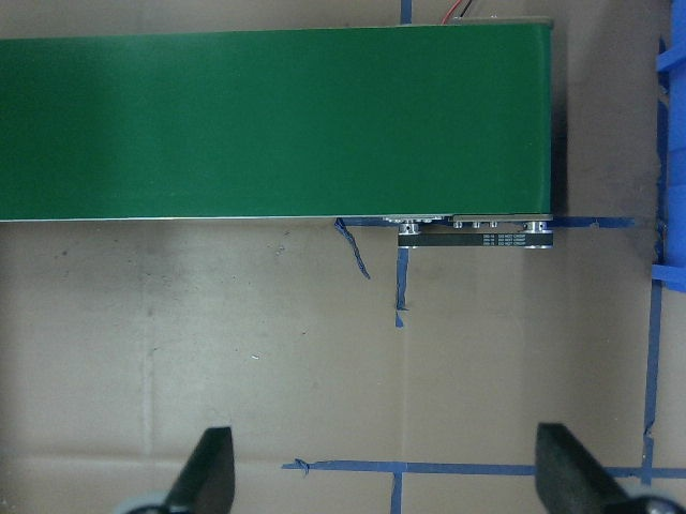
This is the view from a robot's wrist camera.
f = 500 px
Looking at the point at [453, 47] and the point at [352, 485], the camera sits closer to the point at [453, 47].
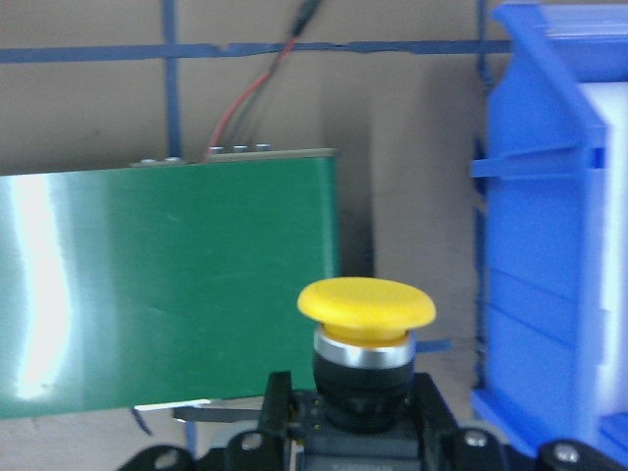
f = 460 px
Looking at the point at [580, 396] and the point at [231, 28], the camera sits closer to the point at [580, 396].
